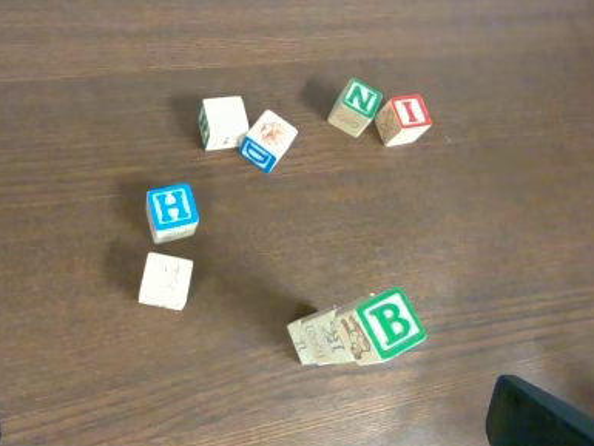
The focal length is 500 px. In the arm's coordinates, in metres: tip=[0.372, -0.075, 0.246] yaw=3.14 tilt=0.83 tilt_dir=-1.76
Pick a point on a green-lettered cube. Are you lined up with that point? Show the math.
Green-lettered cube: at (360, 99)
Where the gripper would land if lowered vertically: (167, 412)
Gap right in the picture ≈ 0.140 m
Gap up in the picture ≈ 0.241 m
Picture right, in the arm's axes = (cos(yaw), sin(yaw)) = (cos(3.14), sin(3.14)) = (-1.000, 0.002)
Picture up, in the arm's axes = (-sin(yaw), cos(yaw)) = (-0.002, -1.000)
Move = gap right · picture right + gap up · picture up = 0.140 · (-1.000, 0.002) + 0.241 · (-0.002, -1.000) = (-0.140, -0.241) m
Goal = tip + move = (0.372, -0.075) + (-0.140, -0.241) = (0.232, -0.316) m
Distance to move = √((-0.140)² + (-0.241)²) = 0.279 m
Lined up (within 0.02 m)? 0.279 ≥ 0.02, so no
